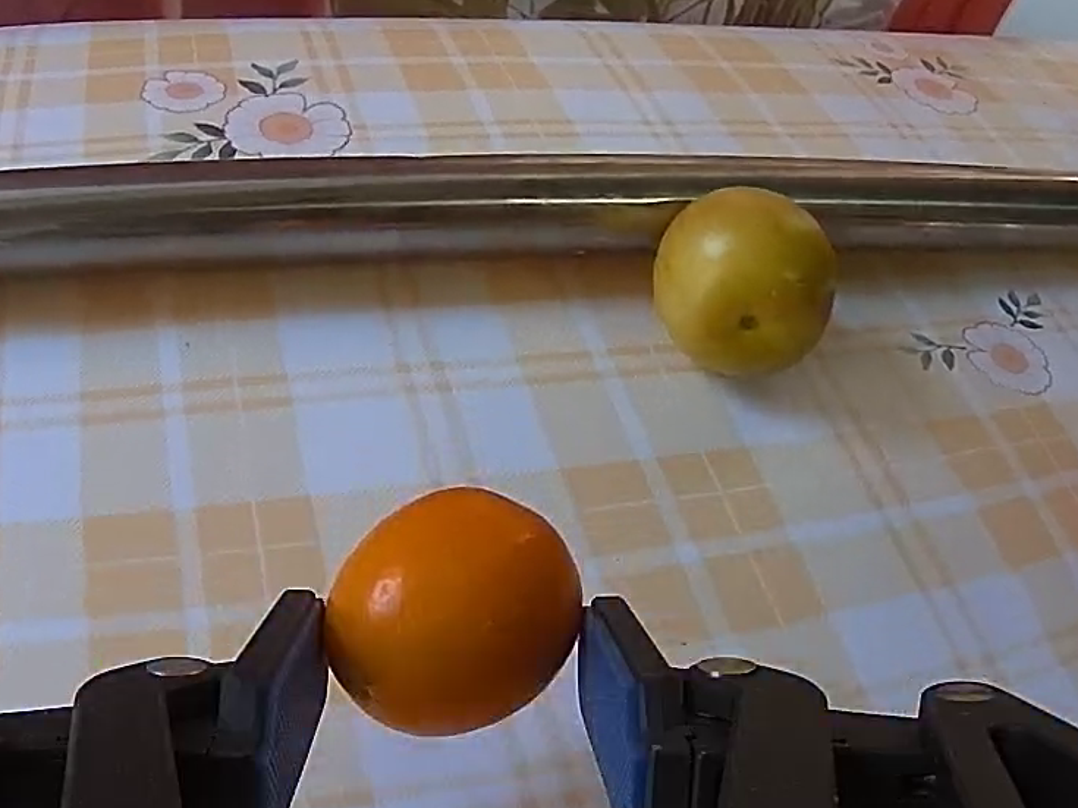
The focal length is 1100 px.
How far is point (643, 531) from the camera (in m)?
0.237
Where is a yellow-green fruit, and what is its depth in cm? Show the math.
Pixel: (747, 257)
Edges: (745, 186), (745, 374)
Apparent size = 374 − 186 = 188 px
Physical size ≈ 4.6 cm
Distance = focal length × physical size ÷ apparent size = 1100 × 4.6 ÷ 188 = 26.9 cm
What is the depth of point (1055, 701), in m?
0.215
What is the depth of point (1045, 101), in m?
0.431
